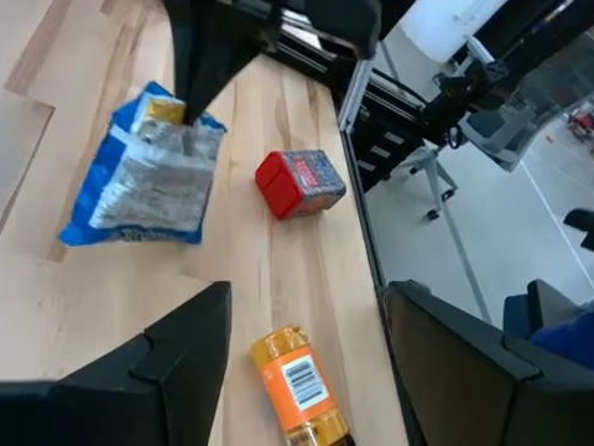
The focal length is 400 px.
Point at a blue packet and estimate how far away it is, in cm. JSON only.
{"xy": [145, 190], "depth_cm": 25.5}
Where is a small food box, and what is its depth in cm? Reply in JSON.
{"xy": [300, 181], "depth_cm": 42.1}
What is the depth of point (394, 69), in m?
3.478
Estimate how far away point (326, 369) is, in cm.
36.3
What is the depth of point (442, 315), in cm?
8.3
